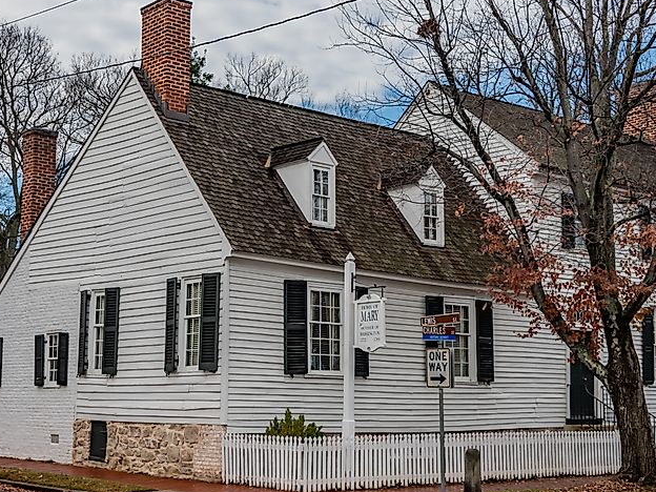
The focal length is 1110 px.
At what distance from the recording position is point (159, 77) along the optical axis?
75.2 feet

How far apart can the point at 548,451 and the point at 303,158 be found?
7554 millimetres

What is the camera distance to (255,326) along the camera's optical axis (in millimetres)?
20541

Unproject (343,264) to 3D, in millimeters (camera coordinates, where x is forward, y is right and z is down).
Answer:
(21732, 298, 360)

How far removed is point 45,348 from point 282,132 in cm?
716

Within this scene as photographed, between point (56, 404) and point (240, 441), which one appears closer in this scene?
point (240, 441)

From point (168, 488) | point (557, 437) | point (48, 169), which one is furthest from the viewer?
point (48, 169)

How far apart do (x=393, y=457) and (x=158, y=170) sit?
742 cm

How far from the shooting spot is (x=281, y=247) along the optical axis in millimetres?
20924

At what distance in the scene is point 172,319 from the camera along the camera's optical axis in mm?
21089

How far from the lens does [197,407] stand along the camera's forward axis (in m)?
20.4

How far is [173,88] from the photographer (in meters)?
22.8

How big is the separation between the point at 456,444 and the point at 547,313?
2.88 m

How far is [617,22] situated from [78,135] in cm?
2789

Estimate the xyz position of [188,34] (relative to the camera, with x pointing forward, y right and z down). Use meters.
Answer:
(23.05, -2.88, -4.37)

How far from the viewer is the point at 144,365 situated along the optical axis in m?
21.8

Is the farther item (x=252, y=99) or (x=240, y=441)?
(x=252, y=99)

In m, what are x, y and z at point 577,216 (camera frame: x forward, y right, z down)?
(20.83, 4.67, -0.56)

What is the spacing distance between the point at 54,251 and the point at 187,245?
523cm

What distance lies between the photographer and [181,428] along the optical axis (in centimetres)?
2071

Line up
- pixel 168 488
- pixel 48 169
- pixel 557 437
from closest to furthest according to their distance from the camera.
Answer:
pixel 168 488
pixel 557 437
pixel 48 169

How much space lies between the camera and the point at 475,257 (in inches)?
995
